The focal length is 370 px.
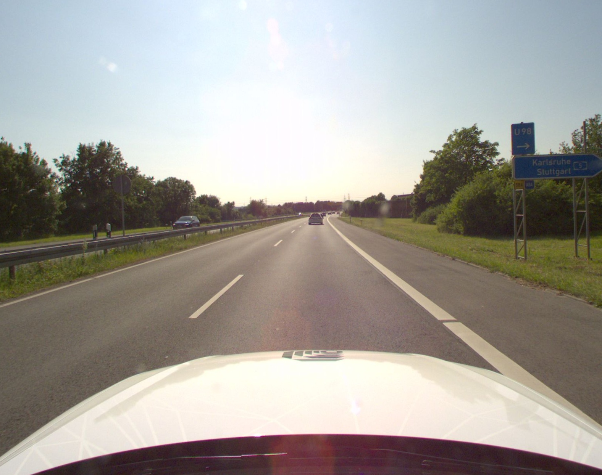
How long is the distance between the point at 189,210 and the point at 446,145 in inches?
2126

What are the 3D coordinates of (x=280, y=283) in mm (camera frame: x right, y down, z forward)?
(-463, 998, 8352)

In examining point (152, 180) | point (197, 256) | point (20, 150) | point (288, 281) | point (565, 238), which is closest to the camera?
point (288, 281)

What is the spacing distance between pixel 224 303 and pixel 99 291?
326 cm

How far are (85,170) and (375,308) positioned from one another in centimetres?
5423

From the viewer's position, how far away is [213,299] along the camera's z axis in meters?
6.89

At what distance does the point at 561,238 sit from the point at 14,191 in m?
42.9

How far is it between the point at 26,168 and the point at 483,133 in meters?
43.7

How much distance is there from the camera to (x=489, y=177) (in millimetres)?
22716

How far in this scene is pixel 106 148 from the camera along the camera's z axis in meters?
50.9

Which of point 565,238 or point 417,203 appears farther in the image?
point 417,203

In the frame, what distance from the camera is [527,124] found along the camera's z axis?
34.1 feet

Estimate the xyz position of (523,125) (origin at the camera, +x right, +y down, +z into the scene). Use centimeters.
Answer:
(647, -322, 1041)

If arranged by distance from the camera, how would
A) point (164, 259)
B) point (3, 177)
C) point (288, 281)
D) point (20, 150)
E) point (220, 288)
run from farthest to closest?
point (20, 150), point (3, 177), point (164, 259), point (288, 281), point (220, 288)

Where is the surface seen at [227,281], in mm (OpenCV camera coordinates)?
(-1683, 989, 8641)

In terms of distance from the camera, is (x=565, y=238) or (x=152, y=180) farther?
(x=152, y=180)

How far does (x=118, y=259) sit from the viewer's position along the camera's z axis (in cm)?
1269

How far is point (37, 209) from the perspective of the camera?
3739cm

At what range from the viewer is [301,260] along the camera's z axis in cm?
1245

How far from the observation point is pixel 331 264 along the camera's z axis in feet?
37.3

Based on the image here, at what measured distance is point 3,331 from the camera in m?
5.27

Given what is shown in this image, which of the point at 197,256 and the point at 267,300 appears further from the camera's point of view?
the point at 197,256

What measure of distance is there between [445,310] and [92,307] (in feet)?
19.3
